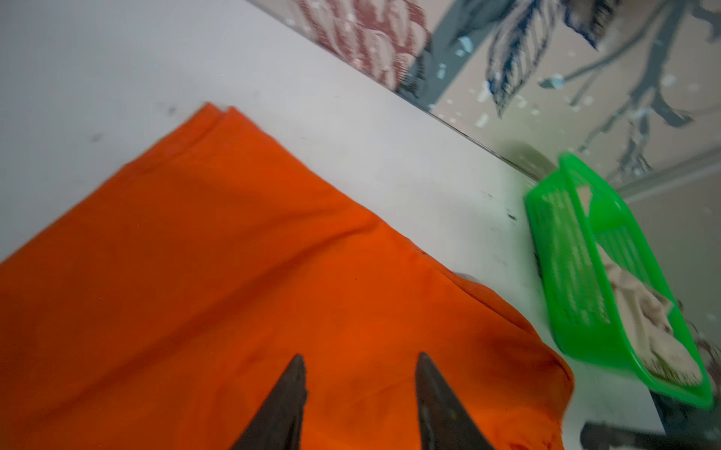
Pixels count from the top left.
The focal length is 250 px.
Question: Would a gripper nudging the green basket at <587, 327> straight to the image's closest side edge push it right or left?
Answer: right

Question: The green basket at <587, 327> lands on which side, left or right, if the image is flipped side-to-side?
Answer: left

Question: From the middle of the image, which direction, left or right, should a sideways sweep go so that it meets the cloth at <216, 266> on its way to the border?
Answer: left

